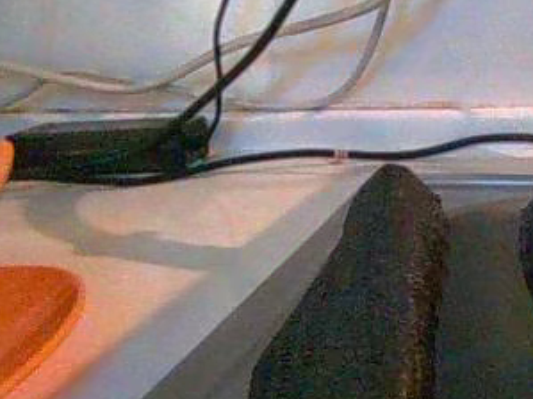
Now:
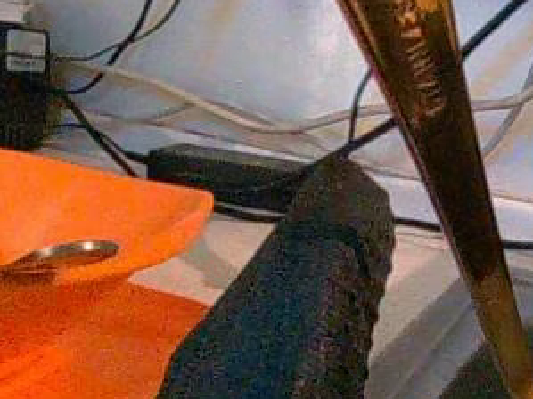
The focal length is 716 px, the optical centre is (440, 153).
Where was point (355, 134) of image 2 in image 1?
[222, 74]
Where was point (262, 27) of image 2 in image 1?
out of view
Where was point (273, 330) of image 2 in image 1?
on the gripper
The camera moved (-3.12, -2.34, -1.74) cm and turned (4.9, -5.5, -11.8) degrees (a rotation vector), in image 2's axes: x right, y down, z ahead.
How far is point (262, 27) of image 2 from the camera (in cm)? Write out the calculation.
In image 1: out of view, so can't triangulate
Depth by eye ≈ 59.8 cm
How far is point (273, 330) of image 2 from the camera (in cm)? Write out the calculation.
In image 1: it moves with the camera, so can't triangulate
Depth by eye ≈ 6.6 cm
